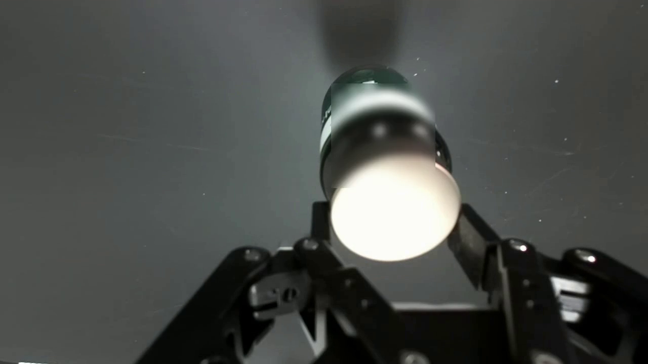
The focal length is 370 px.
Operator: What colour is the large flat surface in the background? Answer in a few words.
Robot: Dark grey
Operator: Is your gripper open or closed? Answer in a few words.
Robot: Partly open, around an object
Operator: Does the point at [254, 224] or the point at [426, 124] sit farther from the camera?
Robot: point at [254, 224]
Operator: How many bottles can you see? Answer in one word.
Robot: One
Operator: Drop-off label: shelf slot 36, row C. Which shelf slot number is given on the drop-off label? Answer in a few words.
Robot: Slot 36
